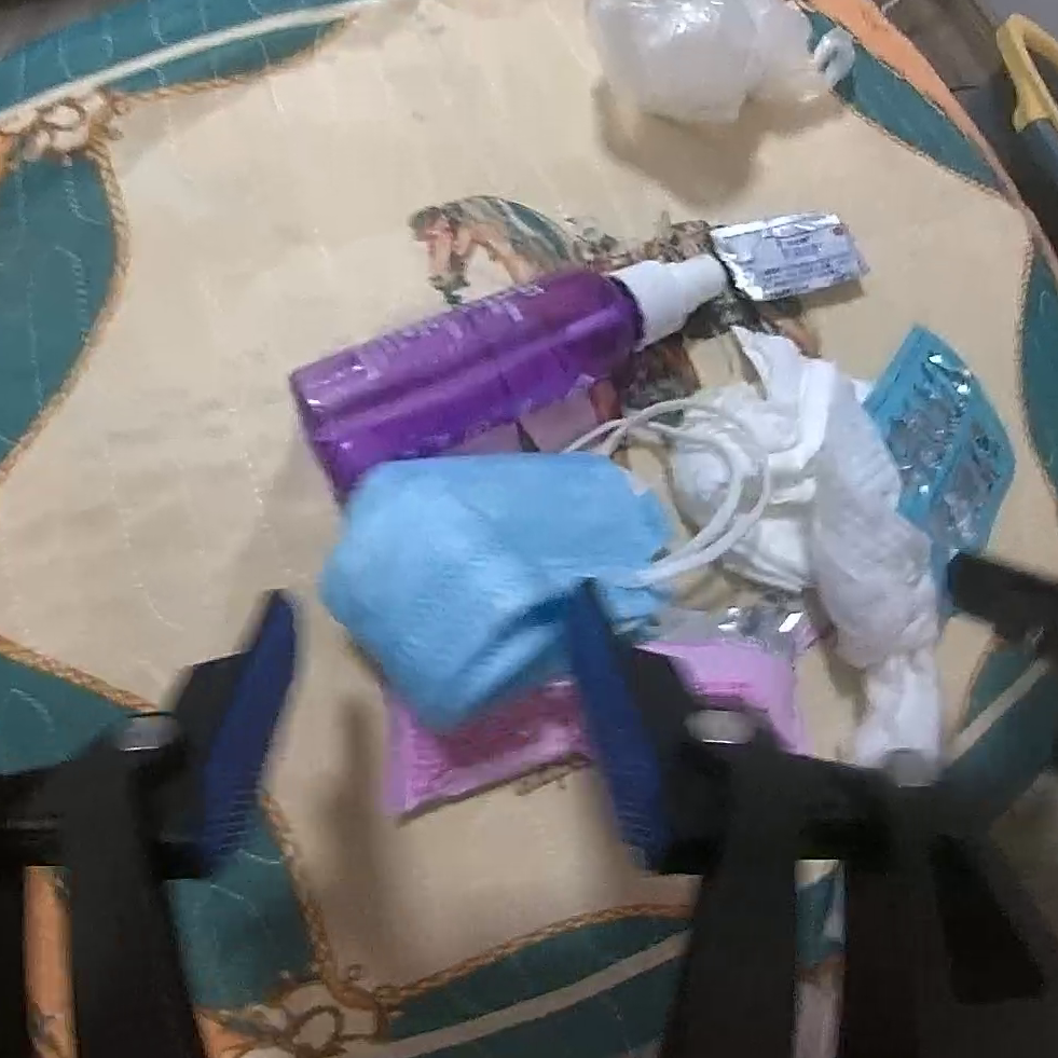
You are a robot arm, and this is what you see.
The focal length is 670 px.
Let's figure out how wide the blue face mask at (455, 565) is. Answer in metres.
0.049
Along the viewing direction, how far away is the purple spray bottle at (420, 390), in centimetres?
15.1
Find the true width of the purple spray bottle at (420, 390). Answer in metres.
0.030
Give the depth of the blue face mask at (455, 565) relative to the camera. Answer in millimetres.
123
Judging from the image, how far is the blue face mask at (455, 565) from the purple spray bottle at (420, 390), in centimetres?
4.5
